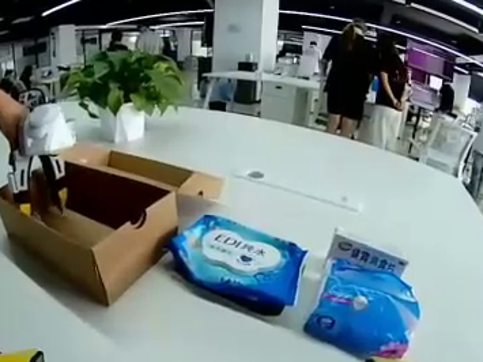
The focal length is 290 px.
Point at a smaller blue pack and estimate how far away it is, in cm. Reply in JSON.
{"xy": [249, 267], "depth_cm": 34.5}
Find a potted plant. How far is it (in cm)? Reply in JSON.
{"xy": [125, 83], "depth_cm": 72.5}
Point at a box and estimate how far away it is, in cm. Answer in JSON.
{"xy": [106, 210], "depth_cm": 48.0}
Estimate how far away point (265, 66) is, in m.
4.962
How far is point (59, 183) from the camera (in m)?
0.458
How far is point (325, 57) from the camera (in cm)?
236.5
